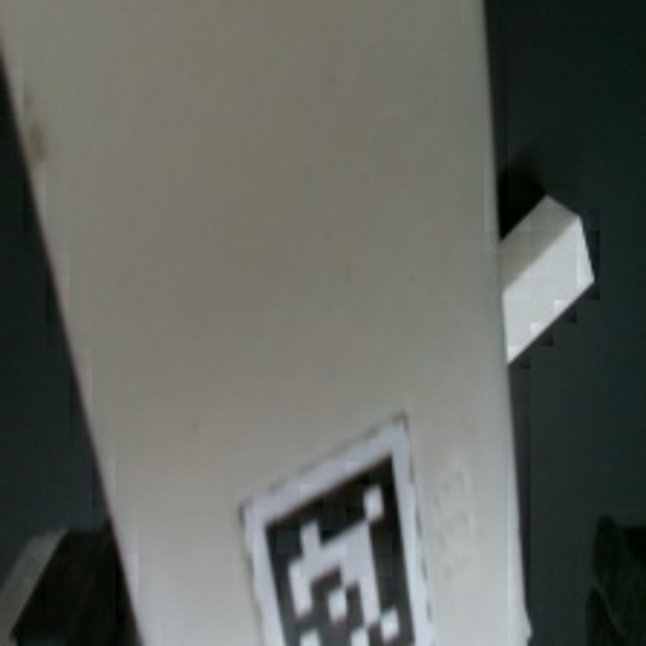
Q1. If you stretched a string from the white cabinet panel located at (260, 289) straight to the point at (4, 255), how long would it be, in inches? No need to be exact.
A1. around 9in

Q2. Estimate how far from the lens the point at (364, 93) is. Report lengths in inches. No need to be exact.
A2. around 2in

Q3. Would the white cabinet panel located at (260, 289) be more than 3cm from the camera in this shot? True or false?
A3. true

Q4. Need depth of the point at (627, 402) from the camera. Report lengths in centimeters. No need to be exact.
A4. around 27cm

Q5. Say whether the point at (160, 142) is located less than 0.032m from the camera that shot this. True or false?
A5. false

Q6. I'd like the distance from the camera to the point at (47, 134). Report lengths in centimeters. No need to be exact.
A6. around 5cm

